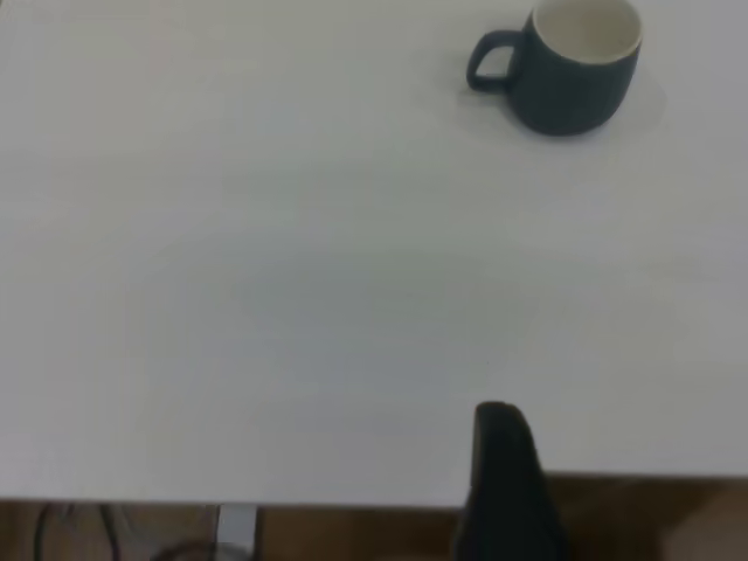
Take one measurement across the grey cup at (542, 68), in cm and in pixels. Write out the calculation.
Physical size ≈ 12.2 cm
Opposite edges: (468, 68), (635, 68)
Apparent size = 635 - 468 = 167 px
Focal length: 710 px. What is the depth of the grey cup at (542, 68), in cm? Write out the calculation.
Distance from the camera = focal length · physical size / apparent size = 710 · 12.2 / 167 = 51.9 cm
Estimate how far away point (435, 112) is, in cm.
57.9
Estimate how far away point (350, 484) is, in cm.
45.7
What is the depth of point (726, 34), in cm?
62.1
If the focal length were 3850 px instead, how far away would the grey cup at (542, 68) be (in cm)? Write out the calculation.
Distance from the camera = focal length · physical size / apparent size = 3850 · 12.2 / 167 = 281.3 cm
